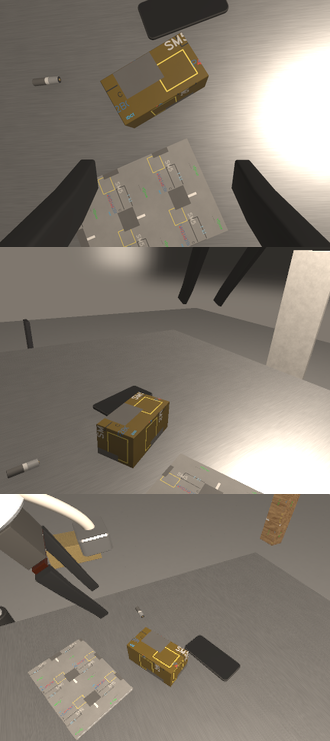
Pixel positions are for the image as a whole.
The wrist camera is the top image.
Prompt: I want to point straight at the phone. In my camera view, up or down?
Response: Up, in the image.

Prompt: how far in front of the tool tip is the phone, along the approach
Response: About 38.0 centimetres, forward only.

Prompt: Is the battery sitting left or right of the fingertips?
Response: For the battery, it's left.

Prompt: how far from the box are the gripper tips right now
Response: 26.4 centimetres.

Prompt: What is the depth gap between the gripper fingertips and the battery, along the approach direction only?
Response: It's 33.9 centimetres.

